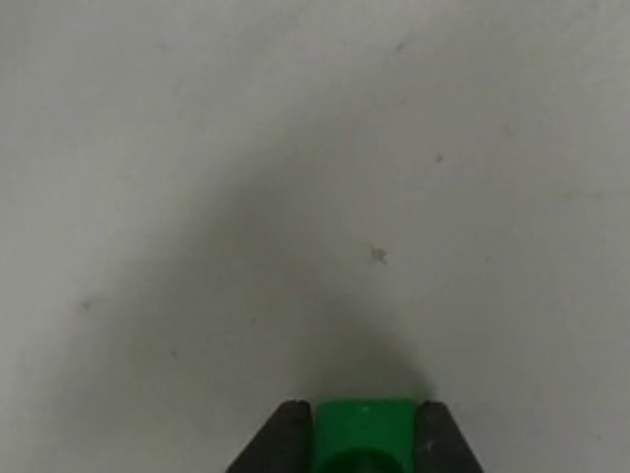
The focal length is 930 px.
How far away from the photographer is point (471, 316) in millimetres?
142

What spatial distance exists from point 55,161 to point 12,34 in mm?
19

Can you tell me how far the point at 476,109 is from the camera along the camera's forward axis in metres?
0.129

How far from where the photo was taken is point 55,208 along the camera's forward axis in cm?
14.6

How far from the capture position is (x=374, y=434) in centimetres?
13.8

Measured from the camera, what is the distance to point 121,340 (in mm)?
154

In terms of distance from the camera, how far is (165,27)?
13.2 centimetres

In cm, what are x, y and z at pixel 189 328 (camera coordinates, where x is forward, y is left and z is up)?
(15.1, 2.0, -1.5)

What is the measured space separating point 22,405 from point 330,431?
57 millimetres

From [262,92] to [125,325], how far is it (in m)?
0.046

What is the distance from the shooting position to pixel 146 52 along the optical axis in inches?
5.25

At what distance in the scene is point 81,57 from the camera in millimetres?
135

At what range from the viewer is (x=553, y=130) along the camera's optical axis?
12.8 centimetres

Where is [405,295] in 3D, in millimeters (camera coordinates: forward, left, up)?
(142, -14, -9)

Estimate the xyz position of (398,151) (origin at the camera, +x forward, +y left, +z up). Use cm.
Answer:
(13.3, -1.2, 1.2)

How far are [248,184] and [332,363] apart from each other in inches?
1.27

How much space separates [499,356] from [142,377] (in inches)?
2.33
